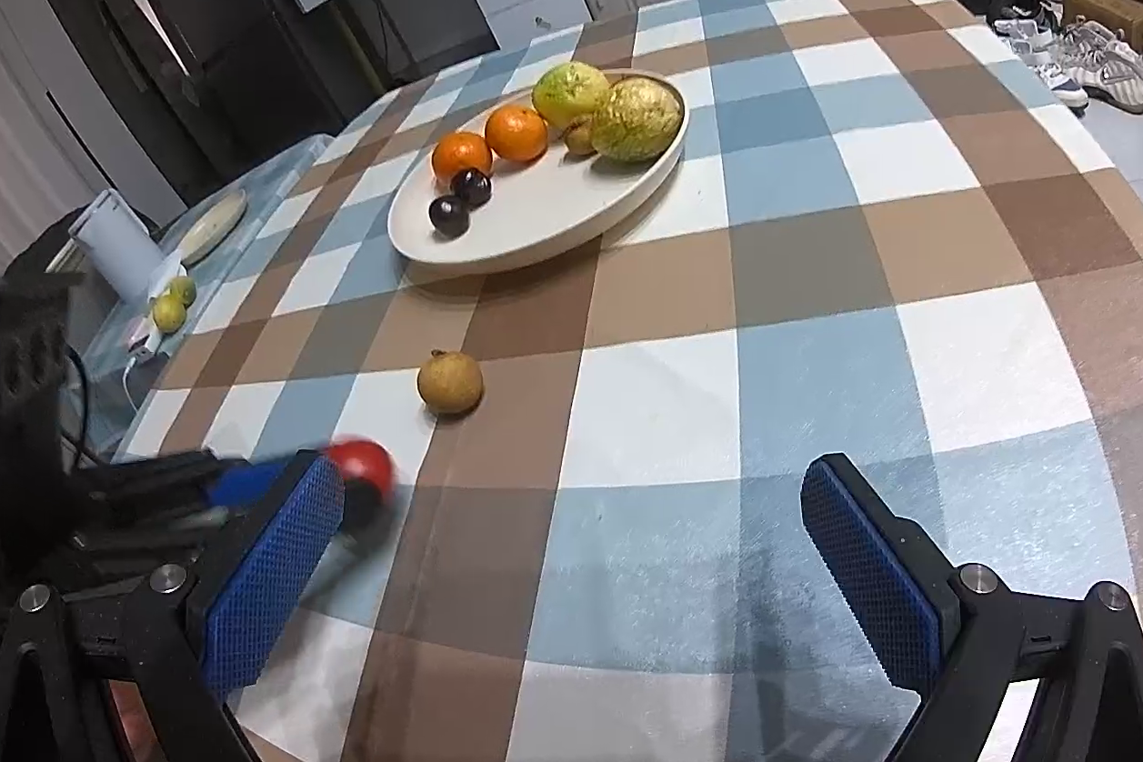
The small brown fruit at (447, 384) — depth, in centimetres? 23.1 centimetres
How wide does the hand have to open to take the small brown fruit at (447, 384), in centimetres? 2.9 centimetres
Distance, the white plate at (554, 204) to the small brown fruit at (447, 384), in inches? 5.6 inches
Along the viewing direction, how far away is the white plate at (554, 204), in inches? 12.9 inches
